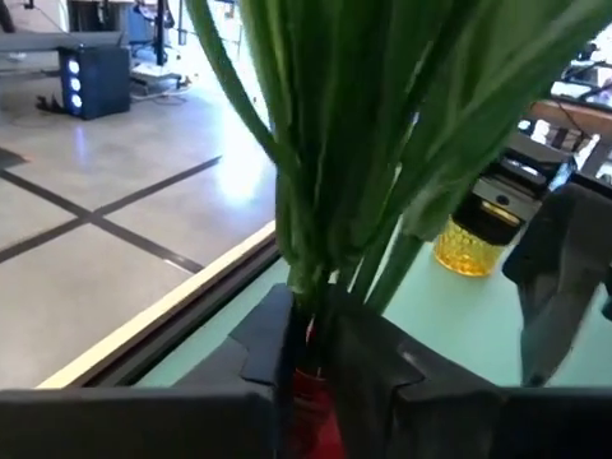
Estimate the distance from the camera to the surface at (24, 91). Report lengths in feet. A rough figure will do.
Roughly 10 ft.
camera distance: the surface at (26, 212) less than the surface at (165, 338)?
No.
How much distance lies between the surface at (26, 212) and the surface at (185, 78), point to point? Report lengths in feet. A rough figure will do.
Roughly 9 ft.
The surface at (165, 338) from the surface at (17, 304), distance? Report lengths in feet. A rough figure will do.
Roughly 5 ft.
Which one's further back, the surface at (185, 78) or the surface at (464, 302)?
The surface at (185, 78).
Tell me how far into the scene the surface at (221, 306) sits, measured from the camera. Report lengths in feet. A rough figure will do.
Roughly 1 ft.
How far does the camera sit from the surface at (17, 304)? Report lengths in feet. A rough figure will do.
Roughly 4 ft.
